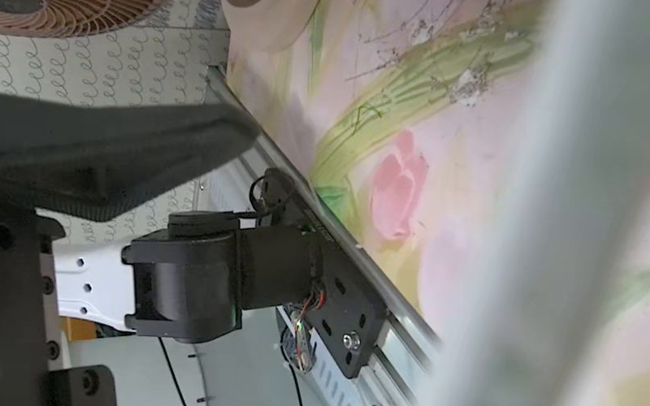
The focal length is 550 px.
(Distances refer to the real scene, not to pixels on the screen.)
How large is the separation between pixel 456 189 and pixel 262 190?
0.786 feet

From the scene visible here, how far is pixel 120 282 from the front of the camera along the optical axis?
14.97 inches

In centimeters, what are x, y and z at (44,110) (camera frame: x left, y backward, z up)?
(6.4, -11.9, 2.0)

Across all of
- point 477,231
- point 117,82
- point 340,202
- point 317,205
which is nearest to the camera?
point 477,231

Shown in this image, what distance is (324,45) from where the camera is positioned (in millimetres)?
448

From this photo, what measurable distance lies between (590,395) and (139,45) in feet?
1.798

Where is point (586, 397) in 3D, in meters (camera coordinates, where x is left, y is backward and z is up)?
(-0.117, -0.263, -0.085)

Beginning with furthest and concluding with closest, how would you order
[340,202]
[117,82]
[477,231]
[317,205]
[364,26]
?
[117,82] > [317,205] > [340,202] > [364,26] > [477,231]

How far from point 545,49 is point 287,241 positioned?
0.223 metres

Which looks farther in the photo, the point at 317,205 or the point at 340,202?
the point at 317,205

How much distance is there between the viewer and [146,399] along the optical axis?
0.702 metres

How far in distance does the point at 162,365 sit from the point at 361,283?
0.453 metres

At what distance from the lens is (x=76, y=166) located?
0.122 meters

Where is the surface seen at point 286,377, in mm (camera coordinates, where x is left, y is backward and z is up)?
(39, -524, -162)

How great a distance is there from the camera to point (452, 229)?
0.334 m

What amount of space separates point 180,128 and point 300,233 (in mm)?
330

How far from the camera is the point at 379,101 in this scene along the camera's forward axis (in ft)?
1.278

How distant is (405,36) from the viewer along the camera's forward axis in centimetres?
36.6

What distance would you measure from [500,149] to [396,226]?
94mm

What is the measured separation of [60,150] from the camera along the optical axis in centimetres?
11.8

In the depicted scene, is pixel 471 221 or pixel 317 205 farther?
pixel 317 205

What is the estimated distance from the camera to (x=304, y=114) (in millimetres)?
477
